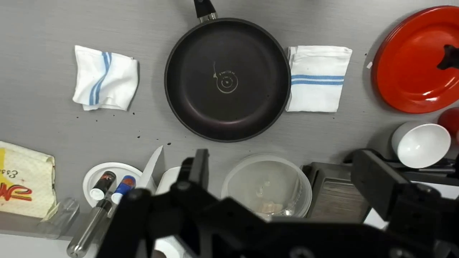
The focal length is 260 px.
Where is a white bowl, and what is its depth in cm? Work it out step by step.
Position in the image: (423, 145)
Edges: (421, 121), (421, 168)
Size in the image = 168 − 121 = 47 px
Real size ≈ 12.6 cm
Depth = focal length × real size ÷ size in the image = 260 × 12.6 ÷ 47 = 69.7 cm
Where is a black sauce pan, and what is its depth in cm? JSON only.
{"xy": [227, 107], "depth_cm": 70.1}
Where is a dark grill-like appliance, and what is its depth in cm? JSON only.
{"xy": [334, 168], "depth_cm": 70.9}
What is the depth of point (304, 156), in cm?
76.9
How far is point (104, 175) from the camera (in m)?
0.751
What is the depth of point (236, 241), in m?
0.083
